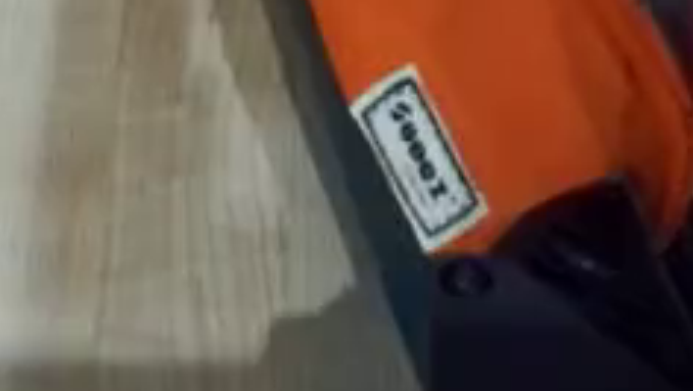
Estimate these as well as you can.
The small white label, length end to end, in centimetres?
~3.4 cm.
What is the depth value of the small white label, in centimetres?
~21.2 cm.
